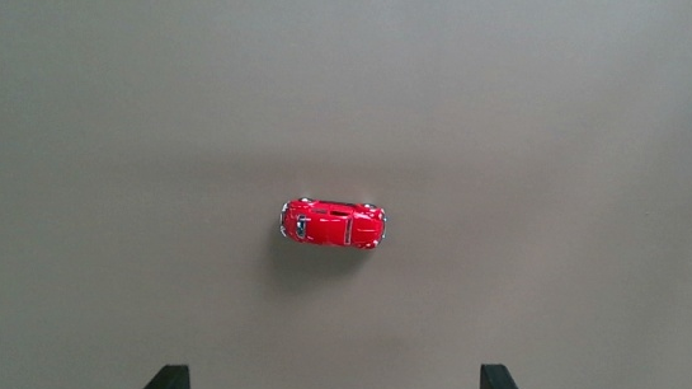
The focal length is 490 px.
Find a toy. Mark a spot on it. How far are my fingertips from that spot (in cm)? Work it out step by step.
Where the fingertips would meet: pixel (336, 374), depth ≈ 16.4 cm
Toy: pixel (316, 221), depth ≈ 50.8 cm
Ahead = object depth - fingertip depth = 50.8 - 16.4 = 34.4 cm
Right of the fingertips ≈ -4.1 cm
Down from the fingertips ≈ -2.8 cm
Distance = sqrt(ahead^2 + right^2 + down^2) = sqrt(34.4^2 + (-4.1)^2 + (-2.8)^2) = 34.8 cm
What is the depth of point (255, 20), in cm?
49.0
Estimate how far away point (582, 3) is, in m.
0.502
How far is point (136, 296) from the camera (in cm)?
55.3
